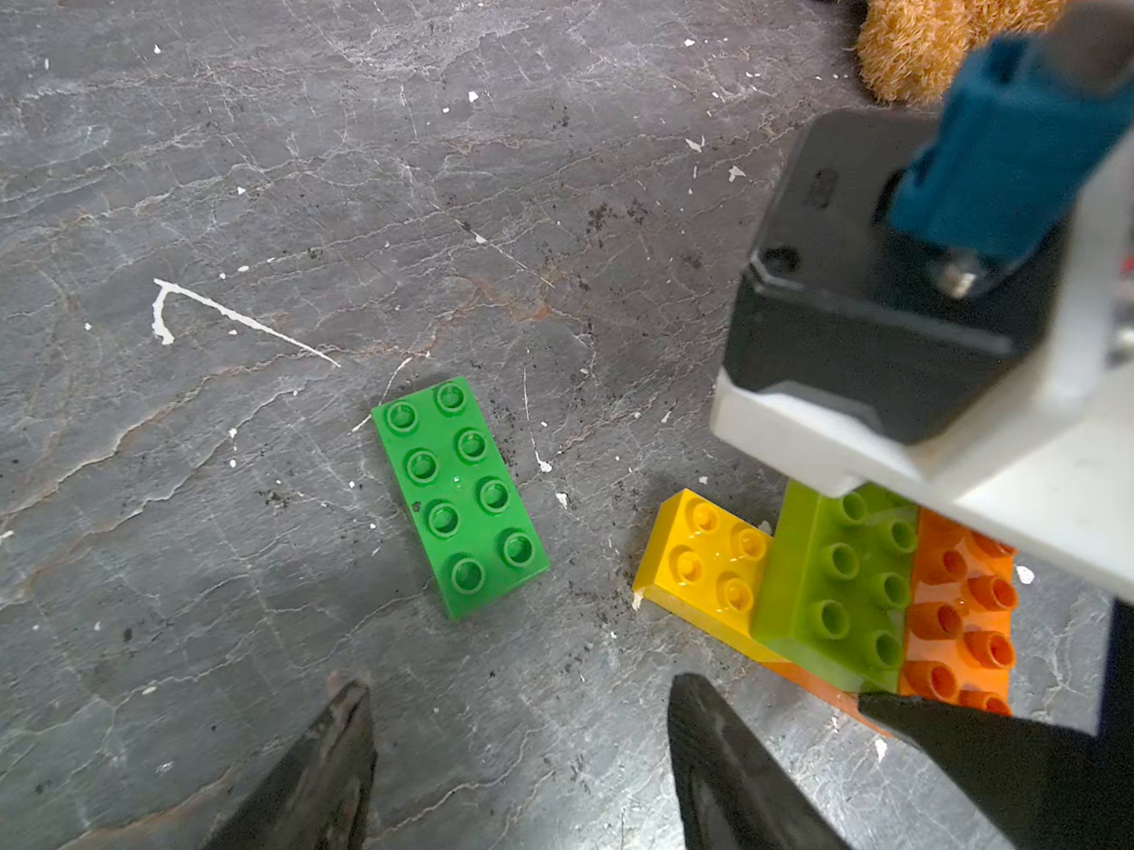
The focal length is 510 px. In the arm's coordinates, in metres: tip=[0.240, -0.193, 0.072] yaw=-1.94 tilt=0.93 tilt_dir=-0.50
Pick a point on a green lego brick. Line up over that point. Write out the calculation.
Green lego brick: at (464, 502)
Where the gripper would land: (489, 706)
Offset right in the picture ≈ -0.012 m
Offset up in the picture ≈ 0.051 m
Picture right, in the arm's axes = (cos(yaw), sin(yaw)) = (cos(-1.94), sin(-1.94)) = (-0.361, -0.933)
Picture up, in the arm's axes = (-sin(yaw), cos(yaw)) = (0.933, -0.361)
Move = offset right × picture right + offset up × picture up = -0.012 × (-0.361, -0.933) + 0.051 × (0.933, -0.361) = (0.052, -0.007) m
Goal = tip + move = (0.240, -0.193) + (0.052, -0.007) = (0.292, -0.200) m
Length of the move = √(0.052² + (-0.007)²) = 0.052 m
Lined up to begin with (within 0.02 m)? 0.052 ≥ 0.02, so no
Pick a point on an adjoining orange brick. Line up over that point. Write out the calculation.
Adjoining orange brick: at (958, 618)
Where the gripper would land: (489, 706)
Offset right in the picture ≈ 0.132 m
Offset up in the picture ≈ 0.022 m
Picture right, in the arm's axes = (cos(yaw), sin(yaw)) = (cos(-1.94), sin(-1.94)) = (-0.361, -0.933)
Picture up, in the arm's axes = (-sin(yaw), cos(yaw)) = (0.933, -0.361)
Move = offset right × picture right + offset up × picture up = 0.132 × (-0.361, -0.933) + 0.022 × (0.933, -0.361) = (-0.027, -0.131) m
Goal = tip + move = (0.240, -0.193) + (-0.027, -0.131) = (0.213, -0.324) m
Length of the move = √((-0.027)² + (-0.131)²) = 0.134 m
Lined up to begin with (within 0.02 m)? 0.134 ≥ 0.02, so no
